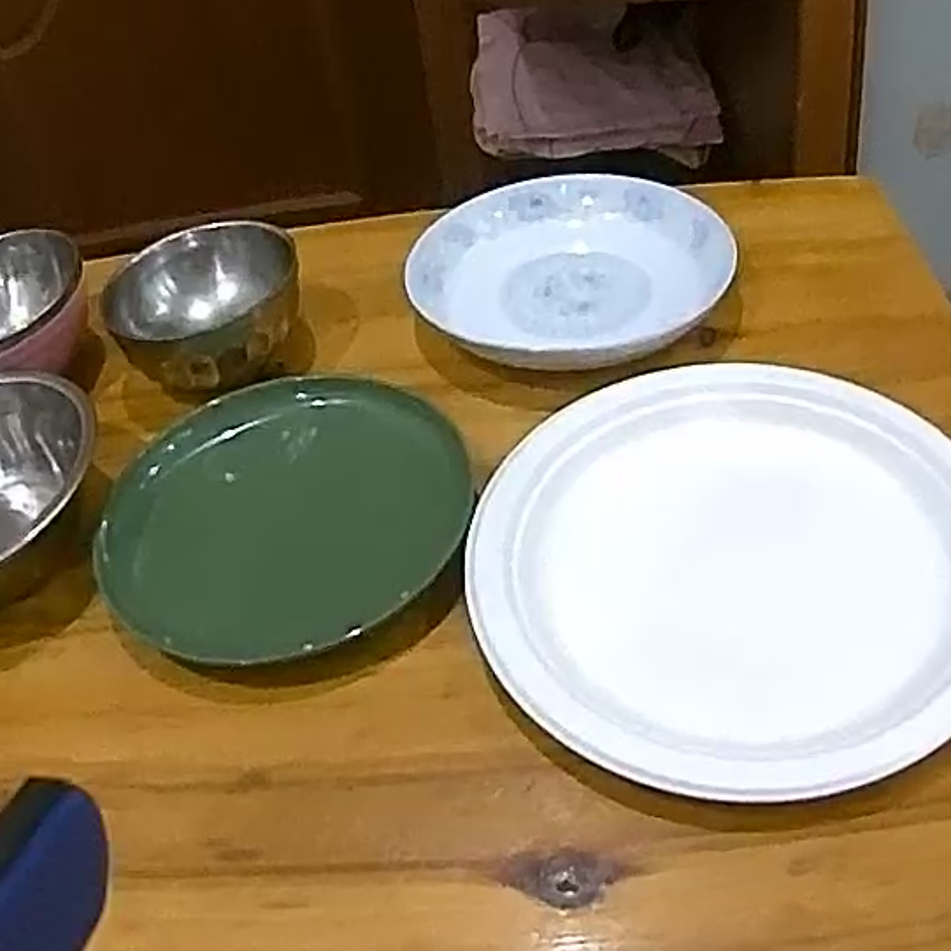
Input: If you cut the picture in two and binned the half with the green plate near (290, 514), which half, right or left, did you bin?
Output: left
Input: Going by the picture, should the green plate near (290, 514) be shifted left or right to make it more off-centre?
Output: left
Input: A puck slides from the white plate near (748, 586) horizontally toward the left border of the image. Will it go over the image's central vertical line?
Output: yes
